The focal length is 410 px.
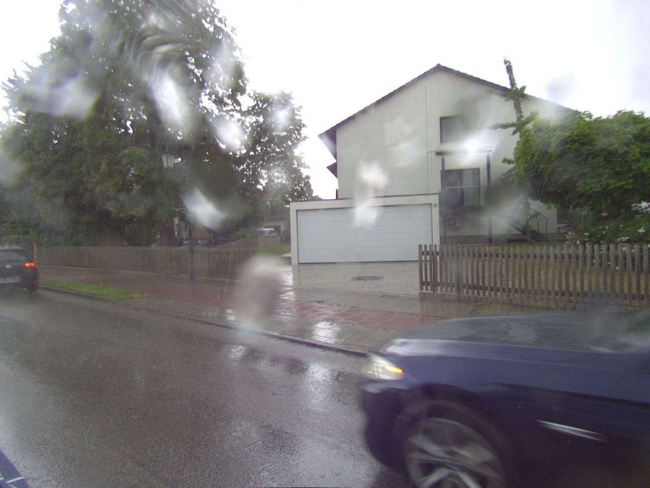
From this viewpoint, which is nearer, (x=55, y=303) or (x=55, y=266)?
(x=55, y=303)

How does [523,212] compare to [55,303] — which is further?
[523,212]

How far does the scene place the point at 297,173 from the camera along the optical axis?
64.8 ft

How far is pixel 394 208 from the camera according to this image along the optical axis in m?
16.4

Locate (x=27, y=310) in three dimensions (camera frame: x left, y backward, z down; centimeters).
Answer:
(695, -911, 151)

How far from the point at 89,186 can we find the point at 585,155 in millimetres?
17561

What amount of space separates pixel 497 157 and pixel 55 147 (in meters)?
24.6

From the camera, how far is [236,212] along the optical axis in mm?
36183

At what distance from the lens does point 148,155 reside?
17248 mm

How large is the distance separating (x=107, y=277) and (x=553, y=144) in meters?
15.8

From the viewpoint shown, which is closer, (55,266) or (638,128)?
(638,128)

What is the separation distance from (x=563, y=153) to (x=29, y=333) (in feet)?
39.4

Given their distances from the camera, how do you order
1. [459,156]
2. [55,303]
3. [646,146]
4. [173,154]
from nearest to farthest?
[646,146]
[55,303]
[173,154]
[459,156]

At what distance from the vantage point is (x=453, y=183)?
859 inches

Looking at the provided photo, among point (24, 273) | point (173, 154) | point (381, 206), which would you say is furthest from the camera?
point (381, 206)

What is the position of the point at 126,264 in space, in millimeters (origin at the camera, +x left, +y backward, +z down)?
(8438, -16793, 838)

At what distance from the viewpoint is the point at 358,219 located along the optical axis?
54.6 feet

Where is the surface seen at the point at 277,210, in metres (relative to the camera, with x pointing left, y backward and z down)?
(7.99, -67.19, -5.47)

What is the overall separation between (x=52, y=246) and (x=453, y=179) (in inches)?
893

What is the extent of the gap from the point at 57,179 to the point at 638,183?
878 inches

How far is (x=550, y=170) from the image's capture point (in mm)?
10546

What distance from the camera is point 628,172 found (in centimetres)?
955

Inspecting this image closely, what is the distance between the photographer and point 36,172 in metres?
19.5
